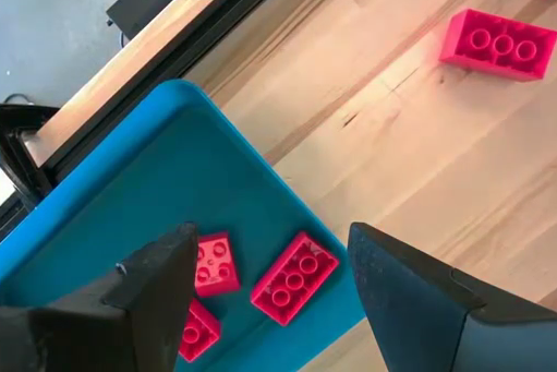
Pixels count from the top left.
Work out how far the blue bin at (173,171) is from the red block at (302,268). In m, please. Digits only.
0.122
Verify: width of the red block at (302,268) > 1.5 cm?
Yes
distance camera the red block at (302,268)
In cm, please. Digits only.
26.1
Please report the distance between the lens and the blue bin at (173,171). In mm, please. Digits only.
274
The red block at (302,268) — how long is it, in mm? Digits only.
65
